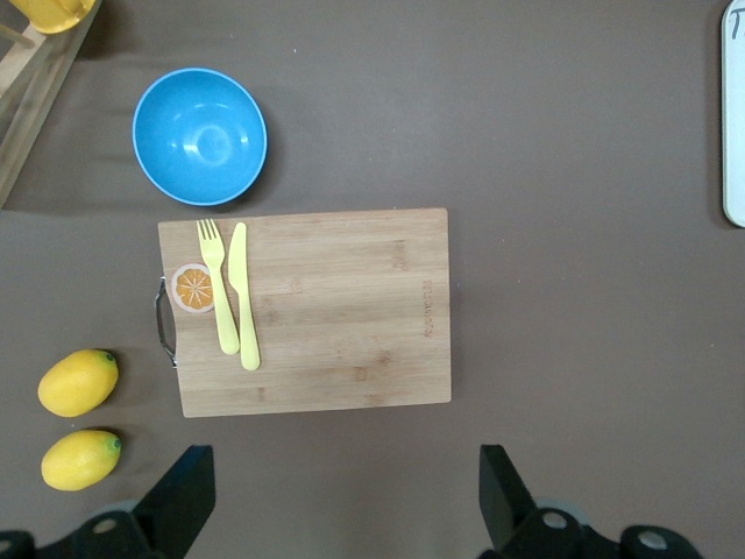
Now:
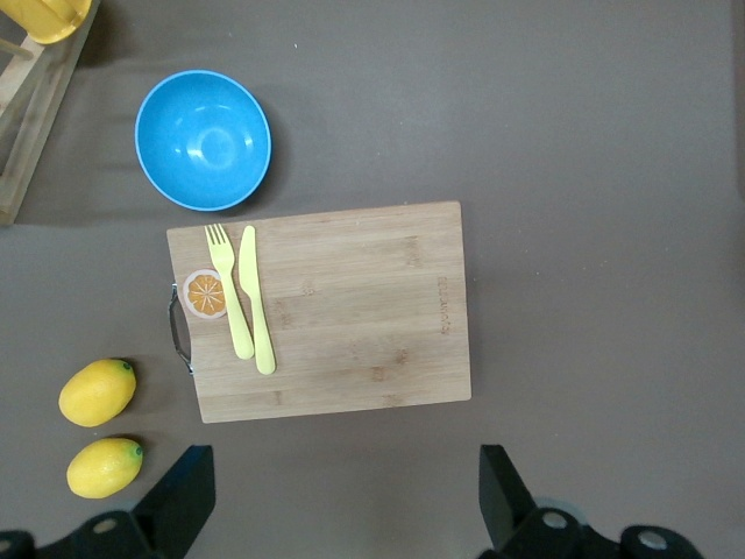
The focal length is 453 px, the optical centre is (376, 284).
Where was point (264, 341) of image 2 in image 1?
[250, 337]
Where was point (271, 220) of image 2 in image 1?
[263, 218]
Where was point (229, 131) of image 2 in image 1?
[226, 129]
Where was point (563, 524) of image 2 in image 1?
on the gripper
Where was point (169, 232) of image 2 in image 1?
[160, 225]
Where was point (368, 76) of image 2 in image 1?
[363, 83]
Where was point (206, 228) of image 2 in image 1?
[198, 223]
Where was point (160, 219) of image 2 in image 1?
[152, 212]
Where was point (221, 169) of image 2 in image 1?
[216, 166]
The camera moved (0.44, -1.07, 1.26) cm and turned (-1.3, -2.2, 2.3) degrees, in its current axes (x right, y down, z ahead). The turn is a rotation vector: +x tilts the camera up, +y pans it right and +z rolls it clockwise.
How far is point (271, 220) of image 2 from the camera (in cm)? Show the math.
In image 1: (263, 218)
Lens distortion: small
With the camera's turn undone = (263, 218) rotated by (1.3, 2.2, -2.3) degrees = (278, 212)
Disparity in y = 212 - 220 = -8 px, too small to triangulate
Estimated depth ≈ 50.2 cm
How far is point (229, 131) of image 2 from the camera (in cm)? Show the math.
In image 1: (226, 129)
Lens distortion: small
With the camera's turn undone = (226, 129) rotated by (1.3, 2.2, -2.3) degrees = (238, 125)
Disparity in x = 238 - 229 = 9 px, too small to triangulate
Estimated depth ≈ 48.1 cm
